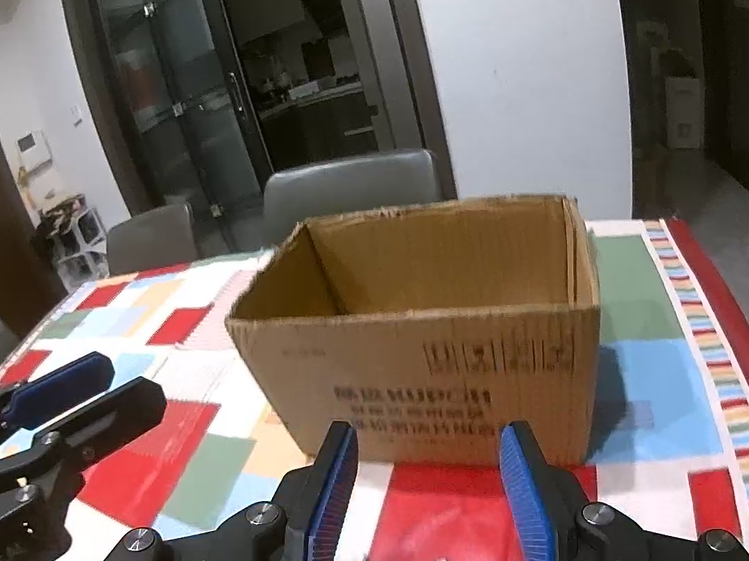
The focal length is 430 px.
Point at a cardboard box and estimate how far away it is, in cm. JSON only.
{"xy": [432, 325], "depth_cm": 22.4}
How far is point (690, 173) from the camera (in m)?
2.428
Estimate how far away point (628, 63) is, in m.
1.028
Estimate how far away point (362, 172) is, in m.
0.717
